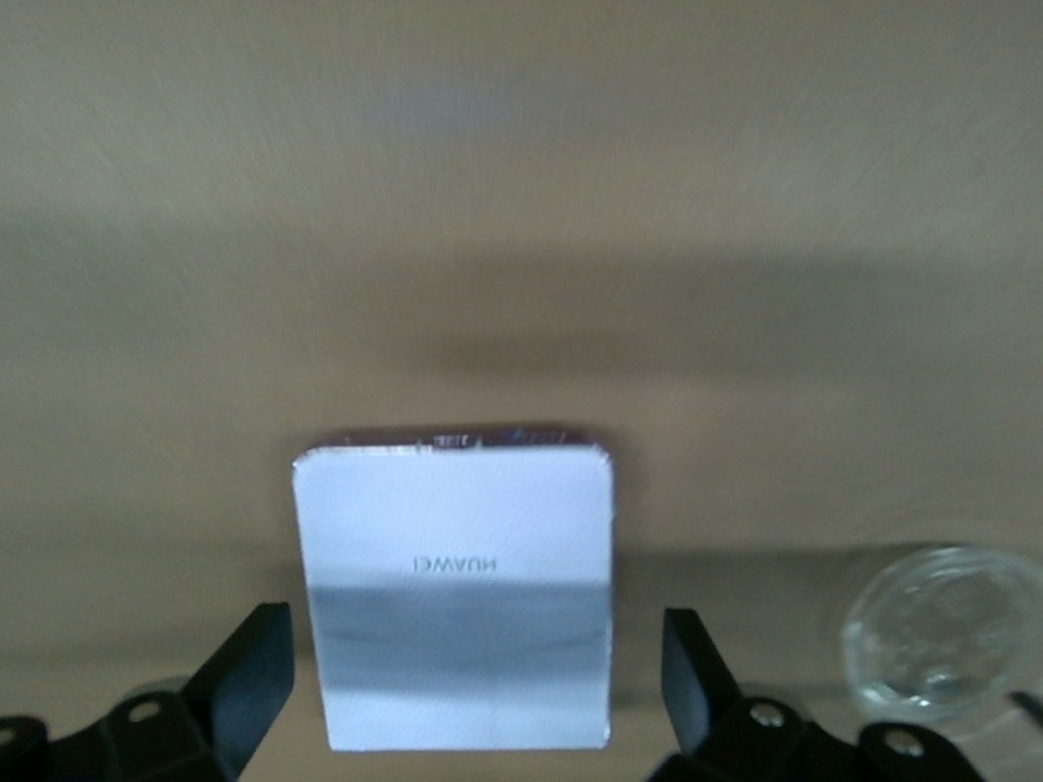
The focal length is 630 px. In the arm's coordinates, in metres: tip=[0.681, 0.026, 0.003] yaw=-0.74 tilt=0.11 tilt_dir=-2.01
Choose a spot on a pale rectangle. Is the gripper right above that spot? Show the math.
Pale rectangle: at (453, 595)
Going straight down, the gripper lands at: (484, 623)
Error right in the picture ~ -0.007 m
Error up in the picture ~ 0.014 m
Picture right, in the arm's axes = (cos(yaw), sin(yaw)) = (cos(-0.74), sin(-0.74)) = (0.738, -0.674)
Picture up, in the arm's axes = (-sin(yaw), cos(yaw)) = (0.674, 0.738)
Move = error right * picture right + error up * picture up = -0.007 * (0.738, -0.674) + 0.014 * (0.674, 0.738) = (0.004, 0.015) m
New position = tip + move = (0.681, 0.026) + (0.004, 0.015) = (0.685, 0.041) m
Length of the move = sqrt(0.004**2 + 0.015**2) = 0.016 m
Lined up (within 0.02 m)? 0.016 < 0.02, so yes
